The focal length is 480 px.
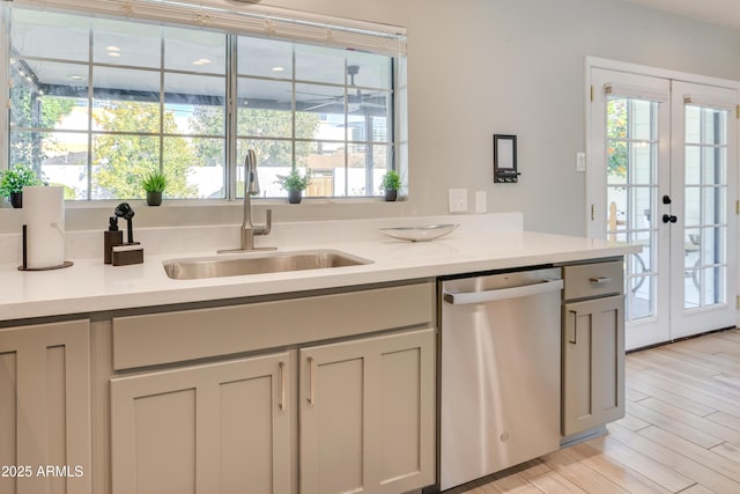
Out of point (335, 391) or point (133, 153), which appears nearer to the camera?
point (335, 391)

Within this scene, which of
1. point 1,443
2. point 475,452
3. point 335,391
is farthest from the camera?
point 475,452

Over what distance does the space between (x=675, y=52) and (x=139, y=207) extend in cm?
367

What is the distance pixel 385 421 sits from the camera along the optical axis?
5.23 ft

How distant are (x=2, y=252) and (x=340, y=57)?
1672 mm

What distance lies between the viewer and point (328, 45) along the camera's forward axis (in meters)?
2.25

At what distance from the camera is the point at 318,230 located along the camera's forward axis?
2.23 metres

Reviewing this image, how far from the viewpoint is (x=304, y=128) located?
2363 mm

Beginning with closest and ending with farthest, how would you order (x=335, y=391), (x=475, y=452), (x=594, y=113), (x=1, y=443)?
(x=1, y=443), (x=335, y=391), (x=475, y=452), (x=594, y=113)

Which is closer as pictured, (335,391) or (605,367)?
(335,391)

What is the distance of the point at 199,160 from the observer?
84.6 inches

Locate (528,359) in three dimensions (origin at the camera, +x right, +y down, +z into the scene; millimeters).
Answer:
(613, 432, 1859)

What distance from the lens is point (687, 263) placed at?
3.64m

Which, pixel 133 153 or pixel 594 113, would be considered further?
pixel 594 113

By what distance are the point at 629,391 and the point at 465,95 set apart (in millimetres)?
1882

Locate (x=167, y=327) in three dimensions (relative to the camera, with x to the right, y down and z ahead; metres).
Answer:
(-0.54, 0.21, 1.27)

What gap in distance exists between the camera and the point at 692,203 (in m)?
3.66

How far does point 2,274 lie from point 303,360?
0.94 metres

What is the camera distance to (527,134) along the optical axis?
2.82 meters

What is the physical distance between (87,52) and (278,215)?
1.00 m

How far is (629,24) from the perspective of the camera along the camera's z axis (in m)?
3.20

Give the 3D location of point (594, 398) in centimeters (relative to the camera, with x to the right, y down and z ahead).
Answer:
(96, 65, 206)
